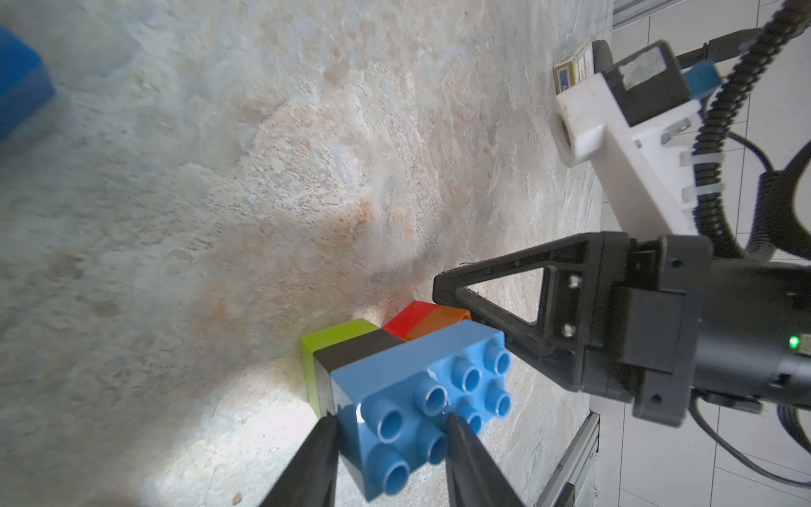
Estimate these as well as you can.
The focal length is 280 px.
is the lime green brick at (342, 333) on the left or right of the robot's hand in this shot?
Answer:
left
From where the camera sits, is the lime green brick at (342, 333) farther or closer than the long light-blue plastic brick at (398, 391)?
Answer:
farther
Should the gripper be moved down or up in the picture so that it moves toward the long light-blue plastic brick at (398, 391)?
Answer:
up
